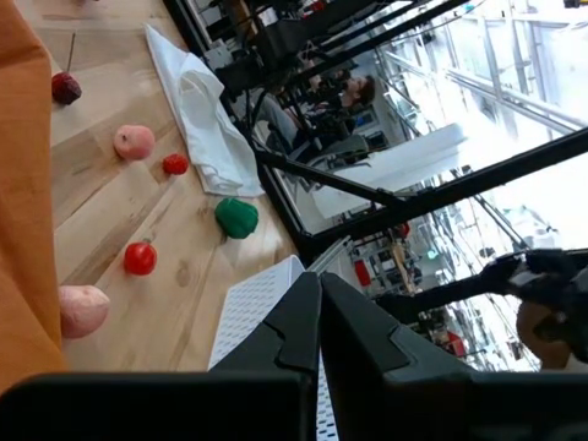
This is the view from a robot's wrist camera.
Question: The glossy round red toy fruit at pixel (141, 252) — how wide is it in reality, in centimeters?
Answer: 2.3 centimeters.

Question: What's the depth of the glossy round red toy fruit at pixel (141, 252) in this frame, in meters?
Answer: 0.304 meters.

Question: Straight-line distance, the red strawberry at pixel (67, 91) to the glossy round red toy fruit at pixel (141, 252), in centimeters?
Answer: 13.1 centimeters.

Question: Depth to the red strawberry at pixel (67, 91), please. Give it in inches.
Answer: 11.4 inches.

